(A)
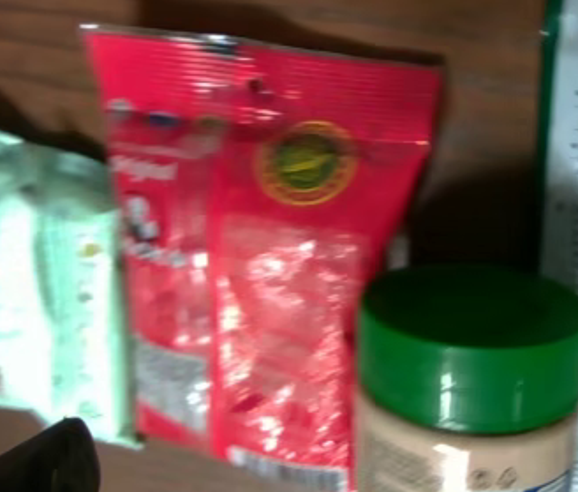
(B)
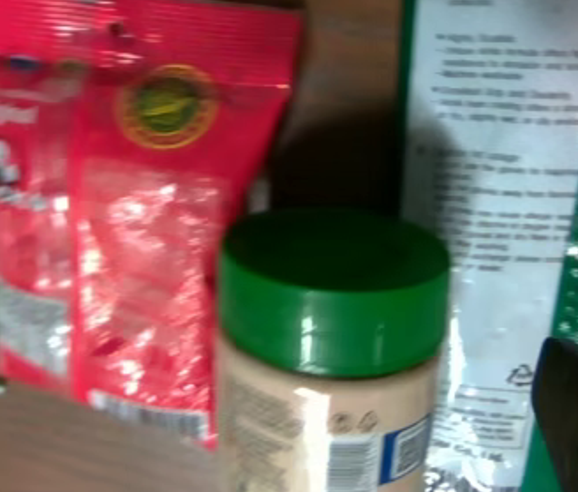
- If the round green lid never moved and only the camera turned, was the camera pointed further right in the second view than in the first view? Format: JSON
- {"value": "yes"}
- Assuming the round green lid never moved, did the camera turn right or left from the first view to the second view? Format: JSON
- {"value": "right"}
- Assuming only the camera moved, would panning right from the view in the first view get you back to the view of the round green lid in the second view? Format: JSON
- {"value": "yes"}
